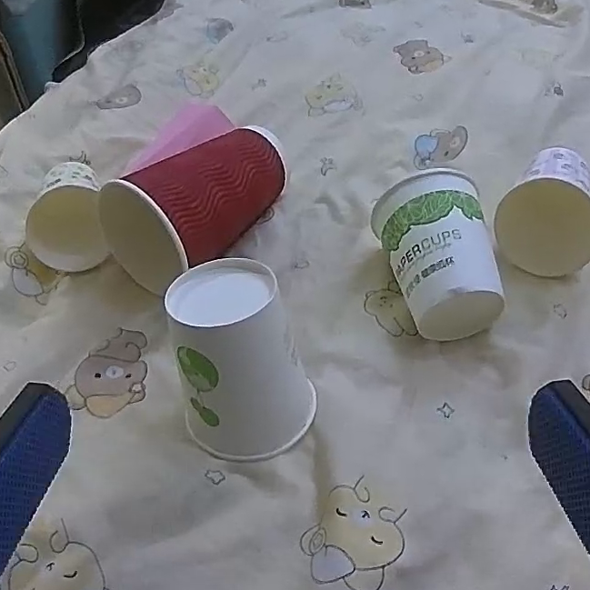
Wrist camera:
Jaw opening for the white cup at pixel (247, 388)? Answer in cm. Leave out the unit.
5.5
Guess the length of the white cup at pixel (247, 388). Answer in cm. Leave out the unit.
10.3
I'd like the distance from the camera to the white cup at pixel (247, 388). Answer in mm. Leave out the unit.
246
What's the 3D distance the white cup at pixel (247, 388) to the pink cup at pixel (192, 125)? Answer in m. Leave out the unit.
0.252
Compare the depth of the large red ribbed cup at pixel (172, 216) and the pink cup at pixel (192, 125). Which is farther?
pink cup
